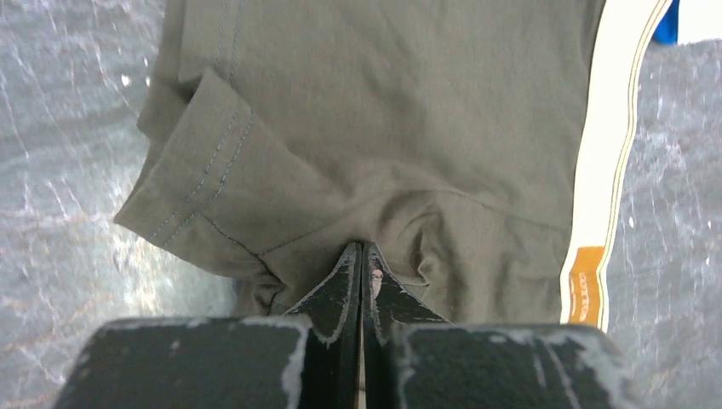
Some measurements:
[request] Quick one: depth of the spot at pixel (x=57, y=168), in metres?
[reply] 0.116m
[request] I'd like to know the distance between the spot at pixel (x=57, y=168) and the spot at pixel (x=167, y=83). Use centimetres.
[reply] 4.3cm
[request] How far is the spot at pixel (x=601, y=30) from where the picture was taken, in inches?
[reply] 7.0in
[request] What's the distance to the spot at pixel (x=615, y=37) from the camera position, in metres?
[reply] 0.181m
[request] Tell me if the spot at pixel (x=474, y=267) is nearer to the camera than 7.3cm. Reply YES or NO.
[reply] NO
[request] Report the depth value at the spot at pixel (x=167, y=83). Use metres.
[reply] 0.123m
